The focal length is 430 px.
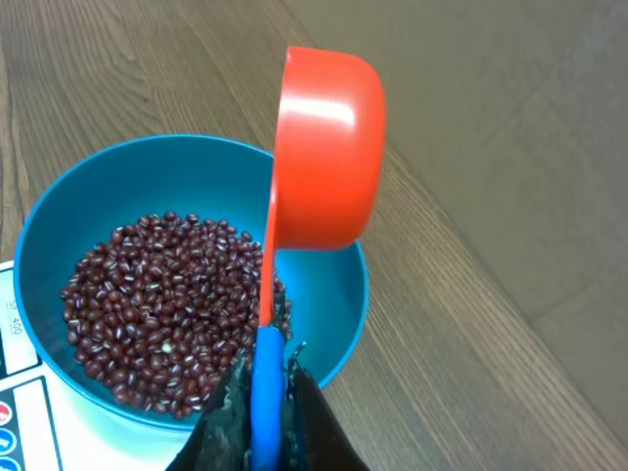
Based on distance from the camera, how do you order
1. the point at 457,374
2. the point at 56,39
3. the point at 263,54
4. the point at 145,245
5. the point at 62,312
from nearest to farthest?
the point at 62,312
the point at 145,245
the point at 457,374
the point at 56,39
the point at 263,54

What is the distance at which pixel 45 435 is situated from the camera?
204 millimetres

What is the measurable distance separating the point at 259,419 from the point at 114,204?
21.2 cm

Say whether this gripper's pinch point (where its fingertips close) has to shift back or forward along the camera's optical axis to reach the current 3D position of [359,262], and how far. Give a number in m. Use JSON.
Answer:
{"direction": "forward", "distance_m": 0.137}

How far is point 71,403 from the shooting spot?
0.21 meters

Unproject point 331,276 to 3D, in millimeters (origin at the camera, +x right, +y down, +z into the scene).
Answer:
(10, 24, 254)

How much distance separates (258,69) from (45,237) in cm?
37.7

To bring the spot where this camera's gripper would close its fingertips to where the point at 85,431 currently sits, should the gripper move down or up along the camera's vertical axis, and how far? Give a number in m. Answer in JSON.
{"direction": "down", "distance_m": 0.066}

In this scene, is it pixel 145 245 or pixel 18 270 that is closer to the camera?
pixel 18 270

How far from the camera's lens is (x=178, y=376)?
214 millimetres

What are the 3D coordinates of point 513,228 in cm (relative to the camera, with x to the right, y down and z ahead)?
(17.8, -0.7, 39.5)

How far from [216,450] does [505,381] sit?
0.35m

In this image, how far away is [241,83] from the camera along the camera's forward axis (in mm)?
481

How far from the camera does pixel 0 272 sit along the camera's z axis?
0.801 ft

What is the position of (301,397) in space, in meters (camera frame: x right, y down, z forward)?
(-0.002, 0.029, 0.076)

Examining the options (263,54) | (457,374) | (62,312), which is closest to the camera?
(62,312)

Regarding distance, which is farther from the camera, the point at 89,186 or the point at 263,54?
the point at 263,54

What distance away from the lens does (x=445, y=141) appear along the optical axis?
44.2cm

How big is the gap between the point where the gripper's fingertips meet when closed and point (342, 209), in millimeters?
50

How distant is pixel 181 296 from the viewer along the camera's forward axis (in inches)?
9.28

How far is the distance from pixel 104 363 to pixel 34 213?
0.08 m

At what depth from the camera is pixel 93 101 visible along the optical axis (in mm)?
385

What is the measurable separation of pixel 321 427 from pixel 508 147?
0.38 metres

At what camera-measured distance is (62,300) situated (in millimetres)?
208

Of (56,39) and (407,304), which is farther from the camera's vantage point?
(56,39)

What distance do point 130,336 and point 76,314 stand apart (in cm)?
2.9

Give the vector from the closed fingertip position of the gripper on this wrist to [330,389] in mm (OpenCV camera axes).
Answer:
(18, 71, 199)
